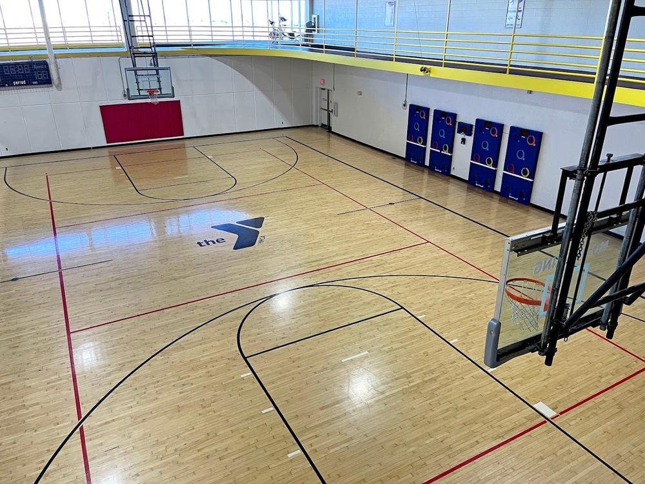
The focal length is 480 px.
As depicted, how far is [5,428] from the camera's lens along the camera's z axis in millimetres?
6355

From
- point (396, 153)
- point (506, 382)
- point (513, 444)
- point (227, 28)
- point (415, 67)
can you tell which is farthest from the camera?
point (227, 28)

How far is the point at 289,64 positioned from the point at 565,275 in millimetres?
21685

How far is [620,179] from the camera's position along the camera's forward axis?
436 inches

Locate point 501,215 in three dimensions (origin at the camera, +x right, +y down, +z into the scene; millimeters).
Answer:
(5011, -749, 13320)

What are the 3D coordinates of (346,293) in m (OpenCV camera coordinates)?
(0.47, 1.02, 9.48)

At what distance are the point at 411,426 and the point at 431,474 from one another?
30.4 inches

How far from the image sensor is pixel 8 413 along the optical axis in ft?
21.6

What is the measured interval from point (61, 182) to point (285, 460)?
1395 centimetres

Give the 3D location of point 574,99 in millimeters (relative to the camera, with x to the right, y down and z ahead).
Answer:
(6422, -3643, 12133)

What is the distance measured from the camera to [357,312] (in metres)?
8.88

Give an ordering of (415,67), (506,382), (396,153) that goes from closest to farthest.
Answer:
(506,382) < (415,67) < (396,153)

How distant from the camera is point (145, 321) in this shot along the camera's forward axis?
8.61m

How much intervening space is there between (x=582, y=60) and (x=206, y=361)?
11.3 metres

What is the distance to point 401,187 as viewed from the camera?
15656mm

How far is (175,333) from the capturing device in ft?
27.2

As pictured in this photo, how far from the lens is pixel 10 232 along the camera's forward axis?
40.3 ft

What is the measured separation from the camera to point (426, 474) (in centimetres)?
572

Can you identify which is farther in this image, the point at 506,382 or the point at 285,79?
the point at 285,79

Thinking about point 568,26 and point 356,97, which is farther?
point 356,97

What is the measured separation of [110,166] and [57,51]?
18.7 feet

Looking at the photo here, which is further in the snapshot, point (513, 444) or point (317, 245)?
point (317, 245)

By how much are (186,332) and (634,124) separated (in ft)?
34.6
